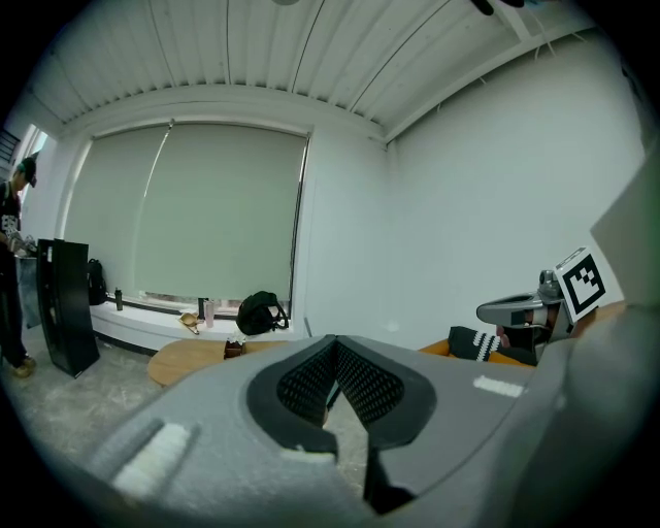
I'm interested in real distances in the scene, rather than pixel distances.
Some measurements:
As the crow flies, point (435, 185) to point (452, 169) is 0.21 m.
As the crow flies, point (350, 199) to point (437, 169) is 0.94 m.
In camera coordinates, point (437, 169) has a depth of 1.22 m.
